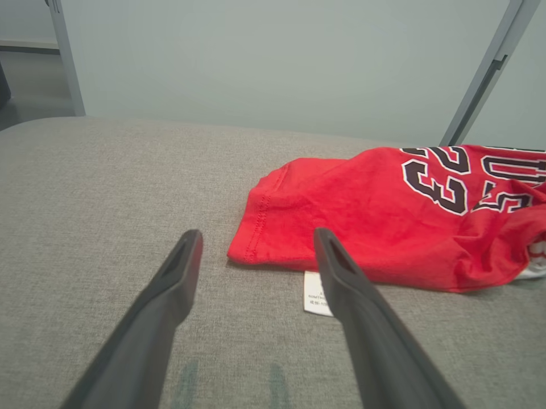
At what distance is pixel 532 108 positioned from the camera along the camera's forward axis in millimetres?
758

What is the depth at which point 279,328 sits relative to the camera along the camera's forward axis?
17.0 cm

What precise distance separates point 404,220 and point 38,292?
274 millimetres

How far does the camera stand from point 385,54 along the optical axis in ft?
2.16

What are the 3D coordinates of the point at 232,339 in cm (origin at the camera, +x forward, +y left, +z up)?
(16.1, 2.4, -8.1)

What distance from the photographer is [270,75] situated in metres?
0.67

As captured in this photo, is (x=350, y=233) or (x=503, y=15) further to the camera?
(x=503, y=15)

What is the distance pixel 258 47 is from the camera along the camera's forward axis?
0.63m

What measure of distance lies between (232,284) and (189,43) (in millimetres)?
616

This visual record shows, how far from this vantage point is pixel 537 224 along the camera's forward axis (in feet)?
0.66

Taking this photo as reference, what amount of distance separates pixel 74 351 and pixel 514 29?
96.6 cm

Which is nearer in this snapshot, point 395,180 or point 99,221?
point 99,221

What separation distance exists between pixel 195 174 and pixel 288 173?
0.317 ft

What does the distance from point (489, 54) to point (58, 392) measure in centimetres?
94.7

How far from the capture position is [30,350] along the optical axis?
0.14 m

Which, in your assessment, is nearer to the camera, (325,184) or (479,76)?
(325,184)

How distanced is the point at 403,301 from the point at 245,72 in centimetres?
62.2

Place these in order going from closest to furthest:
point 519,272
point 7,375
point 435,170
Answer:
point 7,375, point 519,272, point 435,170

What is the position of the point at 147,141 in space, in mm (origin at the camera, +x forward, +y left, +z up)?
(346, 159, 80)

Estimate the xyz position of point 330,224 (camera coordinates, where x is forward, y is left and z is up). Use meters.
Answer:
(0.223, -0.045, -0.016)

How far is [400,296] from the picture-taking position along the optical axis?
199 mm

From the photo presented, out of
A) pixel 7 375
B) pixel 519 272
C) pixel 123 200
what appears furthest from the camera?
pixel 123 200

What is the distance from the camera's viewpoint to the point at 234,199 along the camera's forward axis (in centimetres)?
26.1
